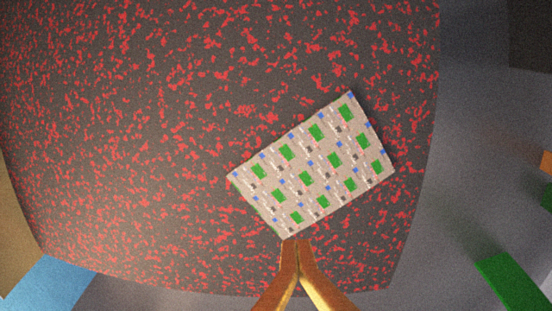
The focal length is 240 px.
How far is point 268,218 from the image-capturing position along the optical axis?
41.2cm

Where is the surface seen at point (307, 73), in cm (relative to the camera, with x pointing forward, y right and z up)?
(33.9, 4.6, 11.8)

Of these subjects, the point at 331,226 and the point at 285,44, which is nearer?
the point at 285,44

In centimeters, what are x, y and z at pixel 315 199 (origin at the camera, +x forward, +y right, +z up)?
(39.8, 6.5, -7.4)

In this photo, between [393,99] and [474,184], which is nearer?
[393,99]

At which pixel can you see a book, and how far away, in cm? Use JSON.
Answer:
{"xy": [313, 168], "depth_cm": 37.9}

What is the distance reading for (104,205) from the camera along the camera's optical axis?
426 mm

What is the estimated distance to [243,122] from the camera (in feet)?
1.197

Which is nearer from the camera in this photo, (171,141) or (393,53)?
(393,53)

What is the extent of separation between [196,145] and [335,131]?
0.719 feet

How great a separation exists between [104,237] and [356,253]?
1.881 feet

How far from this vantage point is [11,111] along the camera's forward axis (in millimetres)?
350

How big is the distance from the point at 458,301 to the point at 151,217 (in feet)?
9.255

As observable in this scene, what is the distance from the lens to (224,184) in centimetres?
40.2

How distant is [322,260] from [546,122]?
7.119ft

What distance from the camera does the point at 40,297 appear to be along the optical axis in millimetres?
714

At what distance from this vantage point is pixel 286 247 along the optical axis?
0.410ft

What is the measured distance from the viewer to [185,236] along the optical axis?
1.455 ft
